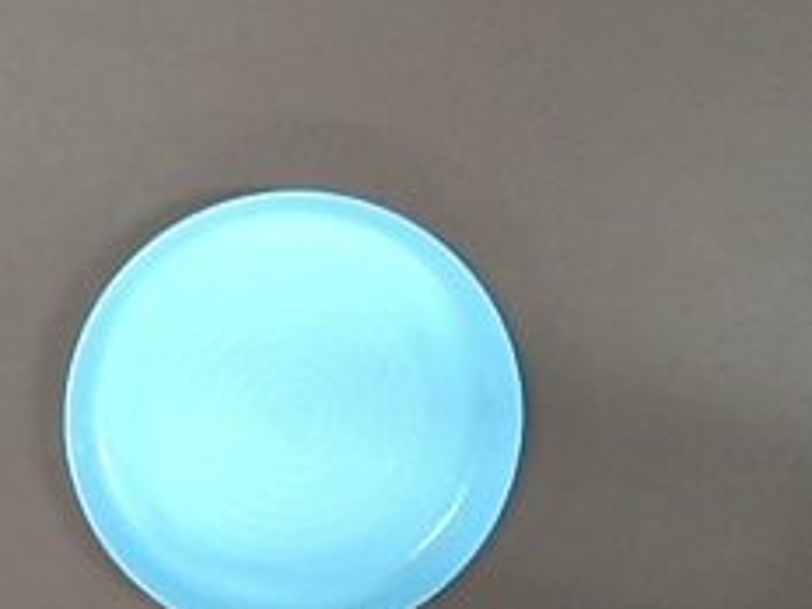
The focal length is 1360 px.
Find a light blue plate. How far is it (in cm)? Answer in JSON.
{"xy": [295, 390], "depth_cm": 56.6}
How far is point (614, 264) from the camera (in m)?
0.567
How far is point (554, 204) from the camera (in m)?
0.563
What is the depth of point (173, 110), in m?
0.555
